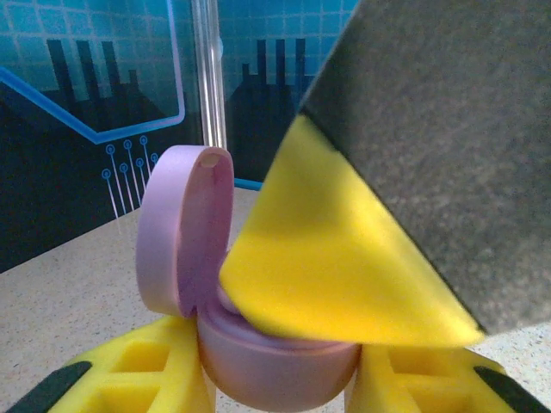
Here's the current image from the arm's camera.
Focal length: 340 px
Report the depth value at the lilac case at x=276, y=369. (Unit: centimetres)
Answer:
6.1
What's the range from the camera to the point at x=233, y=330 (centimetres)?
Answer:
6.4
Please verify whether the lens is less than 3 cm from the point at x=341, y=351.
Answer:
Nope
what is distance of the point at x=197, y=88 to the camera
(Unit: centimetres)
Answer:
73.6
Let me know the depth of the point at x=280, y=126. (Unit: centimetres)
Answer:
71.9
